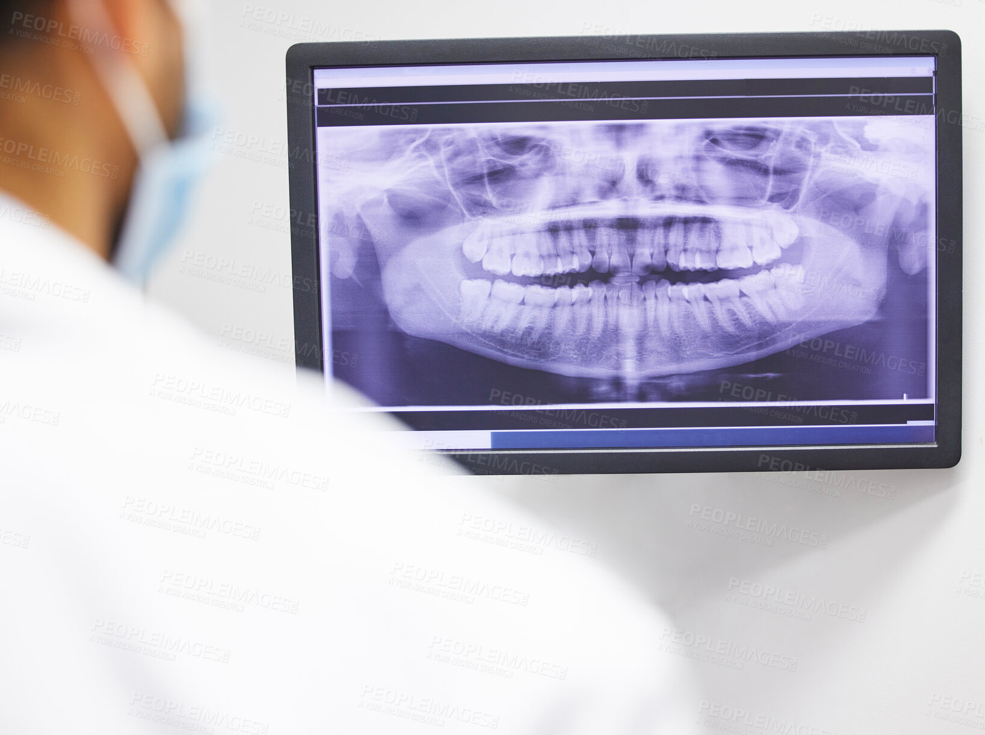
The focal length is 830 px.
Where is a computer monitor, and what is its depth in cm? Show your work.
Pixel: (637, 248)
Edge pixels: (293, 219), (957, 268)
Size in the image = √((957 - 293)² + (268 - 219)²) = 666 px
Actual size ≈ 45.4 cm
Distance = focal length · actual size / size in the image = 830 · 45.4 / 666 = 56.6 cm
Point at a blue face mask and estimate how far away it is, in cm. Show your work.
Pixel: (162, 194)
Edge pixels: (127, 279), (204, 103)
Size in the image = √((204 - 127)² + (279 - 103)²) = 192 px
Actual size ≈ 15.7 cm
Distance = focal length · actual size / size in the image = 830 · 15.7 / 192 = 67.9 cm
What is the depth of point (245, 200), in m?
0.677
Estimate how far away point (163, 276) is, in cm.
68.6
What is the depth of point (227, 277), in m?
0.682
